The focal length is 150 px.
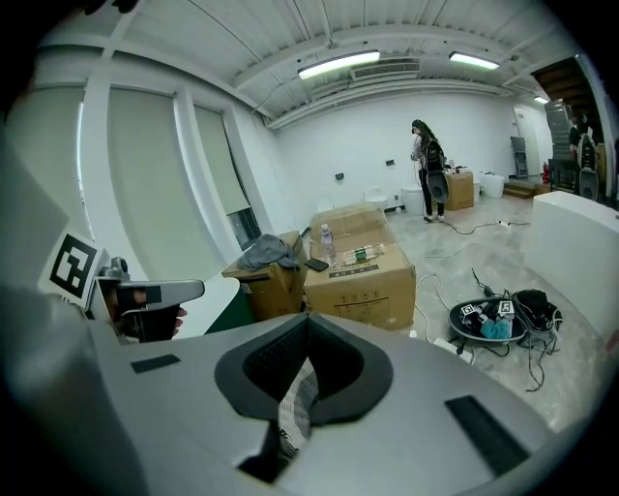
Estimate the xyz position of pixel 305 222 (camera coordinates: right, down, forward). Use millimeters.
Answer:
(-135, -541, 3411)

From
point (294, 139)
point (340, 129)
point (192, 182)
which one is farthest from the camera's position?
point (294, 139)

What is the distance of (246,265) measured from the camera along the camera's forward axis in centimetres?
91.3

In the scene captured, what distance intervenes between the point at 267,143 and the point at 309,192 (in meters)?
1.311

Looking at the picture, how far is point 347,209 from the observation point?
1.095 meters

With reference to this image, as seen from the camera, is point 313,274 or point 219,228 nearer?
point 313,274

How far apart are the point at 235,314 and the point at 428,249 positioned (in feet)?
5.853

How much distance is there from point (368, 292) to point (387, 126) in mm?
3287

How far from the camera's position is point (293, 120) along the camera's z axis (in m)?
2.476

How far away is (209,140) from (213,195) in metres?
0.927

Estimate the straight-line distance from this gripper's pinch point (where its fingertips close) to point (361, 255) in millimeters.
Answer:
705

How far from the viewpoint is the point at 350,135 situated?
249.2 cm

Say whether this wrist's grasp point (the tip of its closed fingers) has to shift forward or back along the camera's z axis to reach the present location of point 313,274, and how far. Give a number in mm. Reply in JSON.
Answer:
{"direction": "forward", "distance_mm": 668}

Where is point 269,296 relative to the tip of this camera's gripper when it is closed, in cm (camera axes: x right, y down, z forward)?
(-27.4, 29.7, 83.2)

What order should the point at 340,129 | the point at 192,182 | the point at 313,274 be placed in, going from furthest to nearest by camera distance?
the point at 340,129, the point at 192,182, the point at 313,274

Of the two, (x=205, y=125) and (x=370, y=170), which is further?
(x=370, y=170)

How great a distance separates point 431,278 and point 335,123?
3.173m

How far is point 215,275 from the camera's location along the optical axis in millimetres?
1285

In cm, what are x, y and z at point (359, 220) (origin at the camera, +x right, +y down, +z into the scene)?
(33.5, -17.2, 97.5)

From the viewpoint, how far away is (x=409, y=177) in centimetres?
251.0

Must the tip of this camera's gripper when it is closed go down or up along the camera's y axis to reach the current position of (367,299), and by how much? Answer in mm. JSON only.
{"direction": "down", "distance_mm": 212}

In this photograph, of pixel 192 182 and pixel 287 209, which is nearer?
pixel 192 182

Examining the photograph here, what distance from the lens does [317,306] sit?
73.0 cm

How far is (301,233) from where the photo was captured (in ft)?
10.361

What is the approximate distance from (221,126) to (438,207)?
3.449 metres

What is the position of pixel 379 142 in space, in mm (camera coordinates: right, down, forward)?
(1374, -2046, 2413)

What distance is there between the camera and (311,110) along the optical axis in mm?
2254
